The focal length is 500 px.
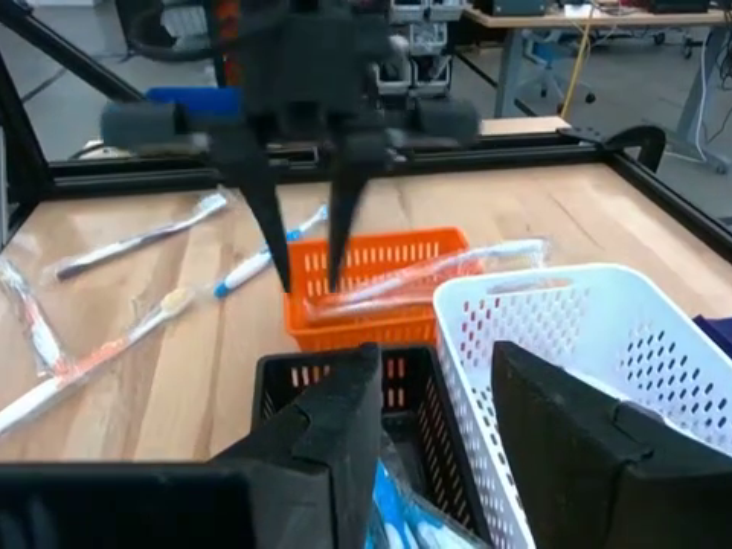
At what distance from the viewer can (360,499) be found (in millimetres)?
76

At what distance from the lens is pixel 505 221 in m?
0.543

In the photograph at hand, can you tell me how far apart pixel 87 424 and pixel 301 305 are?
0.551 ft

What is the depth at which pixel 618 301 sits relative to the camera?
333 mm

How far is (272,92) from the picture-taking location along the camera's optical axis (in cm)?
22.7

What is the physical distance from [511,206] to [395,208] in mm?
136

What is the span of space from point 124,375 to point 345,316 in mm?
169

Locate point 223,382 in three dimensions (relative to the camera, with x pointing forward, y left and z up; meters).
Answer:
(0.365, 0.104, -0.079)

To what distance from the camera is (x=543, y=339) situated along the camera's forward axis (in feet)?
1.153

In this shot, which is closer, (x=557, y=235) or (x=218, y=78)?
(x=557, y=235)

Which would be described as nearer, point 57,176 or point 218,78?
point 57,176

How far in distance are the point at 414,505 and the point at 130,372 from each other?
24.4cm

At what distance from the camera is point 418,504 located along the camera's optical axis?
23.9 centimetres

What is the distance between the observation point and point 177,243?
0.513 meters

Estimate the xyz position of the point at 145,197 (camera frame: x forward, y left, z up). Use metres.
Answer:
(0.596, 0.262, 0.092)

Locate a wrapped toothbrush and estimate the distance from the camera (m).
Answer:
(421,275), 0.364 m

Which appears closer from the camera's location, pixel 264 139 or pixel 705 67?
pixel 264 139

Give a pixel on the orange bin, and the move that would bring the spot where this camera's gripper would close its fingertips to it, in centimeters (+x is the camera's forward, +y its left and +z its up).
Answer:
(371, 282), offset (28.5, 1.1, 1.2)

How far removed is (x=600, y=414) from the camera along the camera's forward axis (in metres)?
0.068
